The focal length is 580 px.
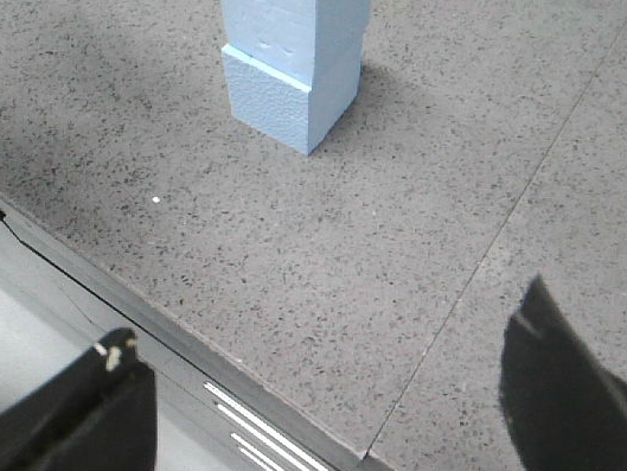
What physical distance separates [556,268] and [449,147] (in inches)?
3.83

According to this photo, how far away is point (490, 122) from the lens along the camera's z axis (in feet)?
1.251

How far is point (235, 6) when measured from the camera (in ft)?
0.981

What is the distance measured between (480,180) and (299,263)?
12.5 centimetres

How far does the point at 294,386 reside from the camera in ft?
0.975

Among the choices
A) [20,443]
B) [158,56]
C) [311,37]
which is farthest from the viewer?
[158,56]

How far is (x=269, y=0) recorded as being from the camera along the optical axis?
0.923 ft

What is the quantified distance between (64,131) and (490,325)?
0.925ft

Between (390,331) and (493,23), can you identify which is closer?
(390,331)

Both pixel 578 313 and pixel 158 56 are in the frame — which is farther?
pixel 158 56

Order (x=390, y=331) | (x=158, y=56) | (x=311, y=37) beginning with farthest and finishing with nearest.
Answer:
(x=158, y=56), (x=390, y=331), (x=311, y=37)

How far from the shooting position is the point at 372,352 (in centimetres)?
30.6

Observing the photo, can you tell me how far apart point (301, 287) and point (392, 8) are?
0.236 m

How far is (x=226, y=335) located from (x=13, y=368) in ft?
3.289

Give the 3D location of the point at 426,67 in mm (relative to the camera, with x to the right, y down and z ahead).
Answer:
(79, -118, 404)

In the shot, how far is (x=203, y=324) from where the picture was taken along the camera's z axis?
311mm

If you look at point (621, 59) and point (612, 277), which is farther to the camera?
point (621, 59)

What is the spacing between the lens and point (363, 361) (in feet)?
0.997

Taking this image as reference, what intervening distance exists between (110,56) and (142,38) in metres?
0.026

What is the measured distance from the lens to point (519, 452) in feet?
0.360

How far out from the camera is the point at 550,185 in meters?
0.358

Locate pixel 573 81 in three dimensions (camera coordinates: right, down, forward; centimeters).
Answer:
(17.9, -10.6, 40.1)

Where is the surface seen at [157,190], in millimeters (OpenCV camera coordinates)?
(-94, -27, 350)
